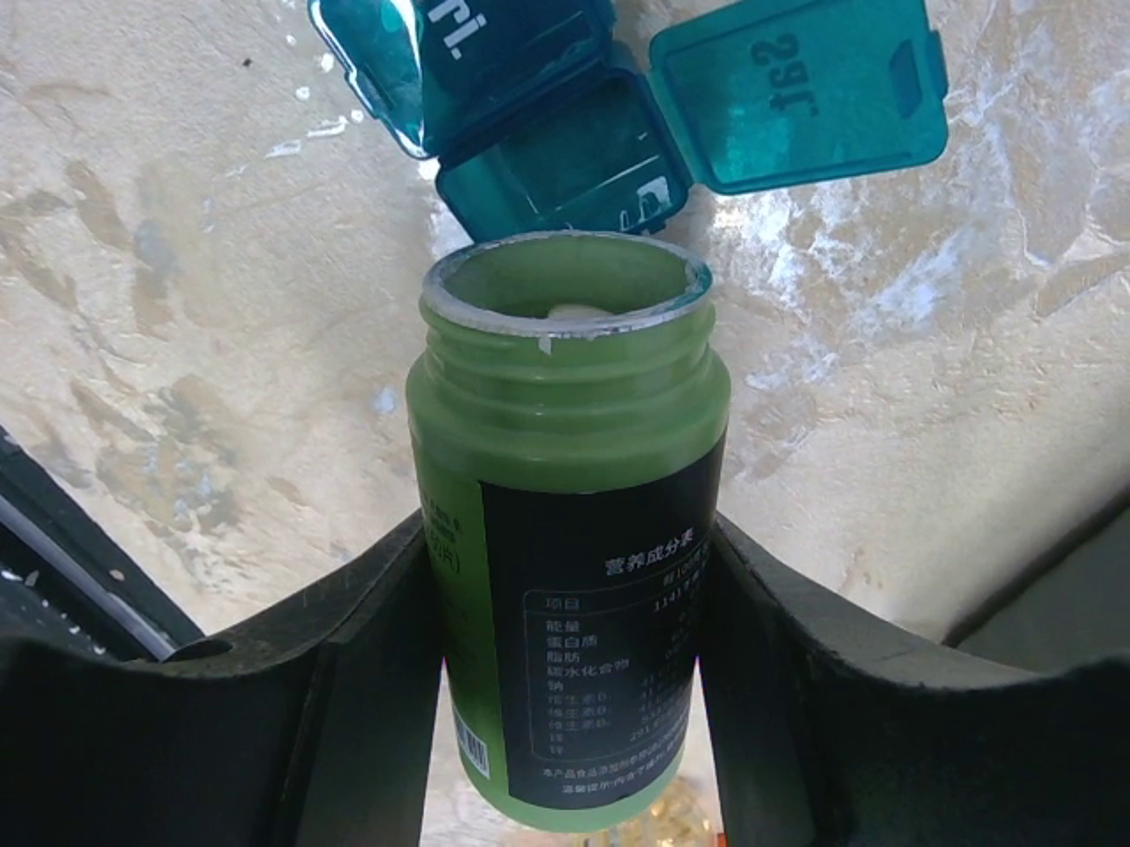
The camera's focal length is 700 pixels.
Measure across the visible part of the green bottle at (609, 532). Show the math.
Actual size ≈ 4.4 cm
Edges: (428, 532), (708, 532)
Size in the image = 708 − 428 = 280 px
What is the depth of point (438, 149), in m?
0.113
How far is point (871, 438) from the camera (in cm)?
18.6
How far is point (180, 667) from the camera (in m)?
0.061
